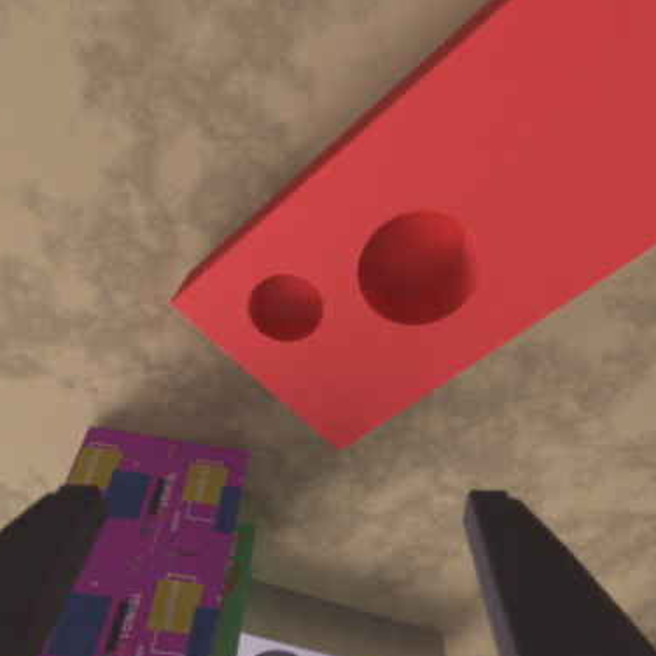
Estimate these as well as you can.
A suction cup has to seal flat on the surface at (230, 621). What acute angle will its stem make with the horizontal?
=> 0 degrees
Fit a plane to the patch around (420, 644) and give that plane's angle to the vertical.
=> 0 degrees
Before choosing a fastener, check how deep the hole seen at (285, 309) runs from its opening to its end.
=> 15 mm
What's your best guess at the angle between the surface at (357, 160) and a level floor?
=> 0 degrees
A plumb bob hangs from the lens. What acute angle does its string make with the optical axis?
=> 29 degrees
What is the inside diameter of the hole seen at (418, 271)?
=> 50 mm
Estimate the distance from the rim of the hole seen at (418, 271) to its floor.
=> 27 mm
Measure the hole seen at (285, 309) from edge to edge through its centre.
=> 32 mm
